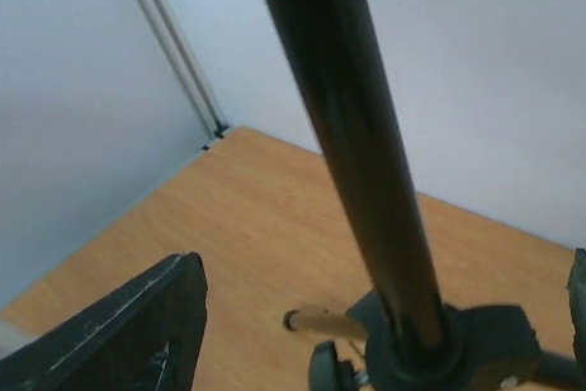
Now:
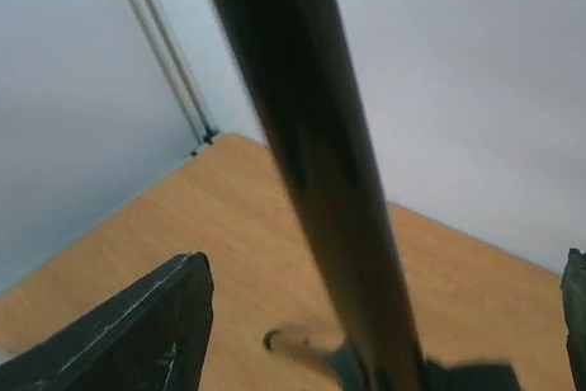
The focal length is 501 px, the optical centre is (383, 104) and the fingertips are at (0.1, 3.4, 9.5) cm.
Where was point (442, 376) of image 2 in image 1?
[459, 322]
